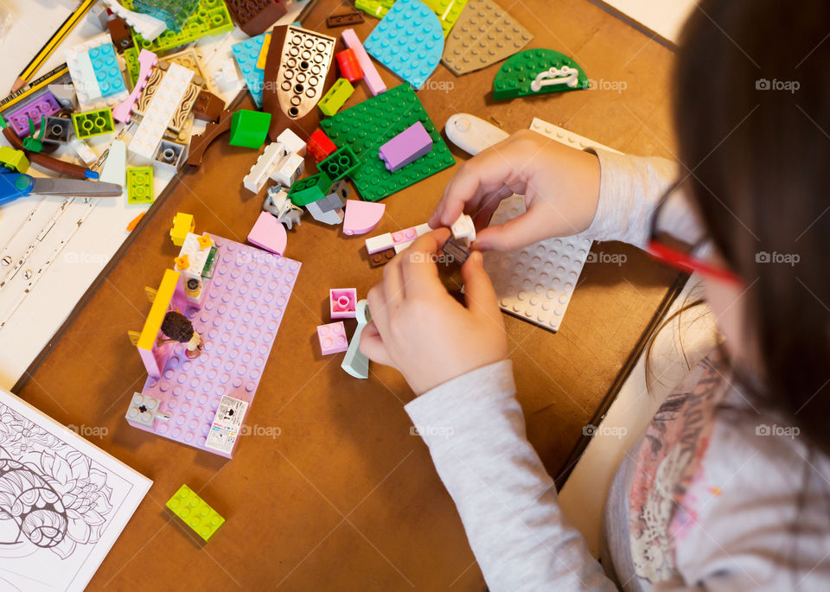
Prompt: Pick the farther one: pixel (719, 462) or the white lego brick at (160, 112). Answer in a sentence.
Response: My answer is the white lego brick at (160, 112).

Prompt: Camera-to-white lego baseplate at (538, 262) range (inches)? Tell me briefly.
Response: 15.0 inches.

Prompt: Depth estimate for pixel (547, 60), please. (Unit: inches) Answer in a sentence.
Response: That's 16.4 inches.

Prompt: If I drew a straight line from the white lego brick at (160, 112) to the white lego baseplate at (538, 262), how long would it be (inches)? Answer in a sentence.
Response: The distance is about 10.3 inches.

Prompt: Any idea how far pixel (719, 462) is from pixel (21, 56) (inches)? Tell me briefly.
Response: Looks like 19.3 inches.

Prompt: How far is pixel (294, 73) from where the picture was taken (inches)? Tell me briefly.
Response: 16.0 inches, roughly.

Prompt: Could you estimate how far pixel (21, 56) is from the camera (inches)? Tell me briefly.
Response: Depth: 16.6 inches.

